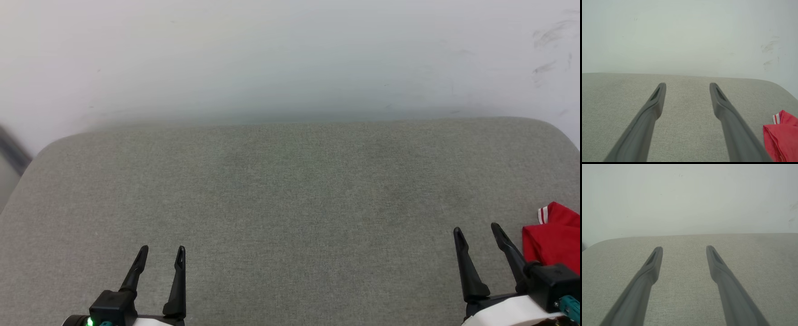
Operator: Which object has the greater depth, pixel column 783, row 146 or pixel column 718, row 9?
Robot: Pixel column 718, row 9.
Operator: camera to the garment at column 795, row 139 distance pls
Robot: 21.0 cm.
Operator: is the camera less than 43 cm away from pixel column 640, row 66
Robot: No.
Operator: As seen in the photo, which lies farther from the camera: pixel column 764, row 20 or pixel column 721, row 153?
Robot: Pixel column 764, row 20.
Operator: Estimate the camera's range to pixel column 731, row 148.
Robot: 6.5 cm.
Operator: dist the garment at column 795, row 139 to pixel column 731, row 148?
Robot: 24.5 cm.
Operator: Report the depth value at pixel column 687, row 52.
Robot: 65.6 cm.
